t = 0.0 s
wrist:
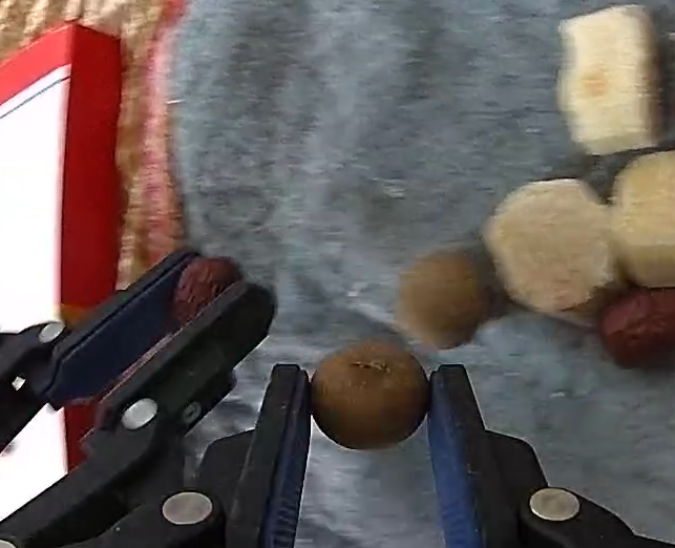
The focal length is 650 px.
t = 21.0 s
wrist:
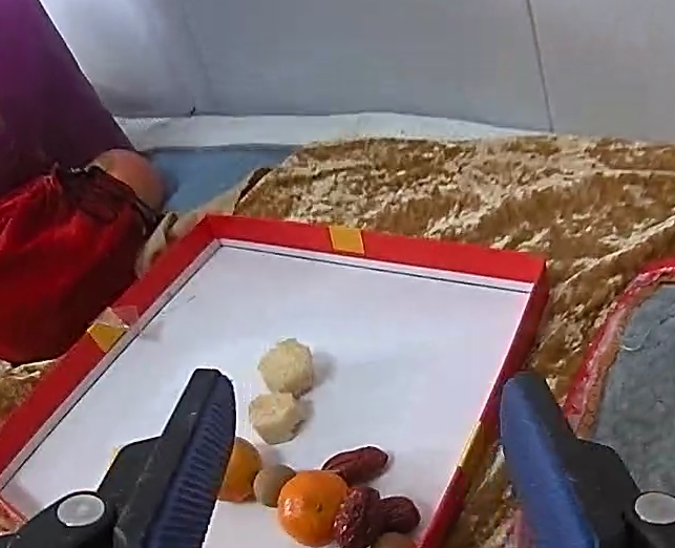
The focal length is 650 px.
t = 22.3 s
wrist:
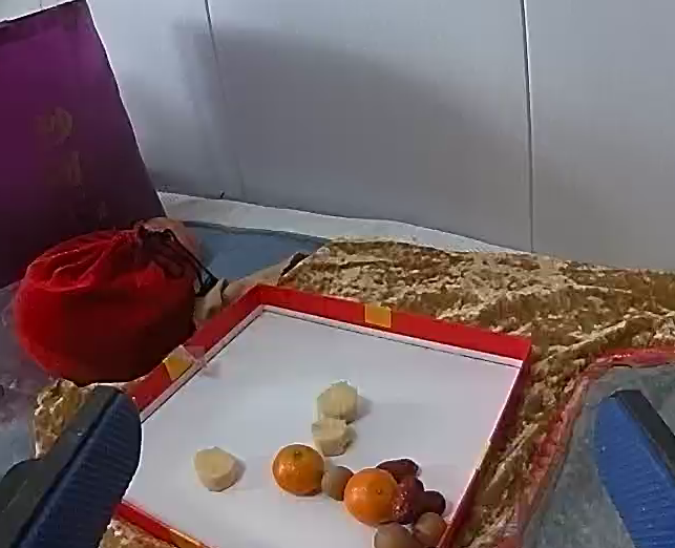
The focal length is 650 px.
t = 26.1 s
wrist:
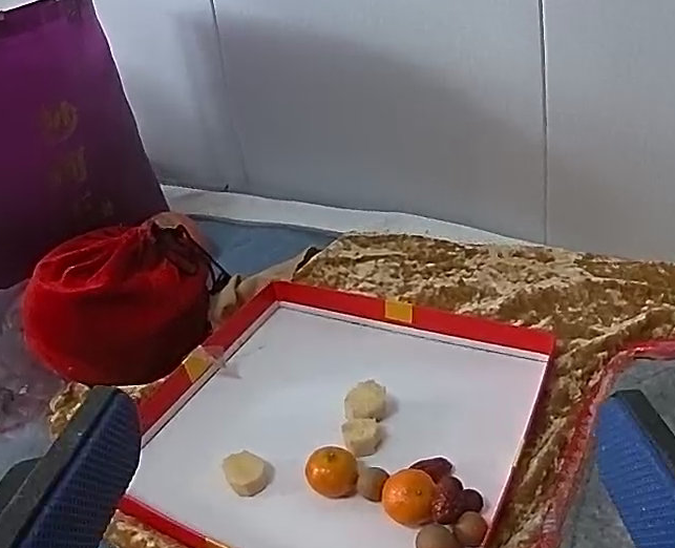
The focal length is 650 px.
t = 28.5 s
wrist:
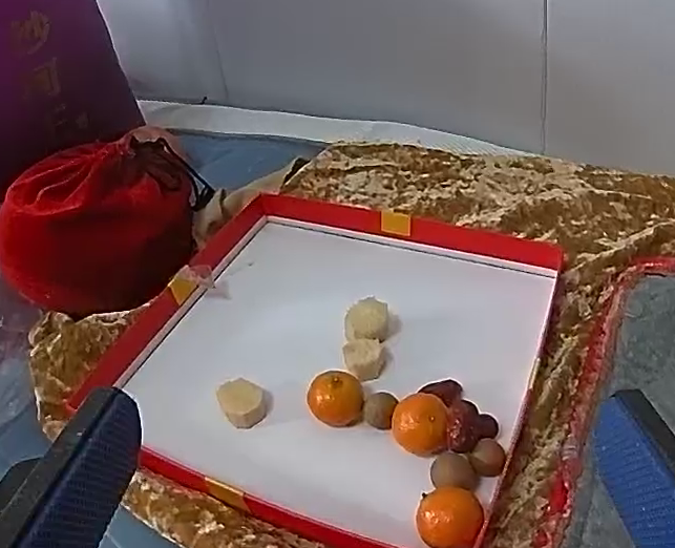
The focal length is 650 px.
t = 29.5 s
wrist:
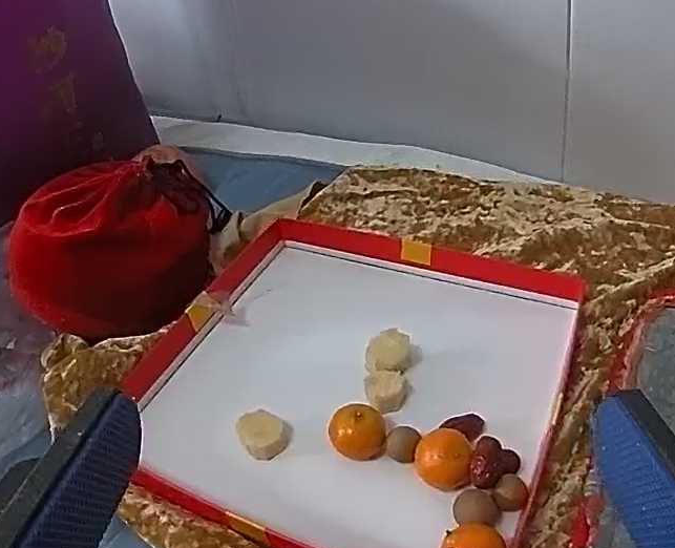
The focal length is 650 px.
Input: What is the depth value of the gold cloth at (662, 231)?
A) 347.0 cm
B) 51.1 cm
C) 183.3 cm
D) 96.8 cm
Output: B
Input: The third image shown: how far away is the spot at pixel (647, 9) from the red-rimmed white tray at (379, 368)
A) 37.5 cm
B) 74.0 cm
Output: A
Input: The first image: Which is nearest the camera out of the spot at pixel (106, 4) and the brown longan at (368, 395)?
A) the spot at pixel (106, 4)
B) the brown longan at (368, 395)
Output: B
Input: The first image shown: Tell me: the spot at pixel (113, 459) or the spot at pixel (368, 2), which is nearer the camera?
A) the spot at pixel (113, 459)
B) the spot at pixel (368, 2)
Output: A
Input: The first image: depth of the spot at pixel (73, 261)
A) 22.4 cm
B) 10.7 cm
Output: A
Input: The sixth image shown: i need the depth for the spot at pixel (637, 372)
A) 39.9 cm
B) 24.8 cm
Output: A
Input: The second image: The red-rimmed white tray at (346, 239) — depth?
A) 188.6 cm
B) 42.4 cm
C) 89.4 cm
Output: B
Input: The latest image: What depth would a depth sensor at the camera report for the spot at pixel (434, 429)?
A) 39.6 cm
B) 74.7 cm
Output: A
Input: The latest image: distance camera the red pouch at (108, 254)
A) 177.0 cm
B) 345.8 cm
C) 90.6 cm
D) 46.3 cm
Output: D
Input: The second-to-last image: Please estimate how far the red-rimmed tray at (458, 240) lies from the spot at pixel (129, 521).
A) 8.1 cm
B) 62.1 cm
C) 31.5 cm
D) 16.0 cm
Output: C
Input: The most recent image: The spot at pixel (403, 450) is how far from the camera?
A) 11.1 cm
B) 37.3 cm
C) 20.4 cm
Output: B
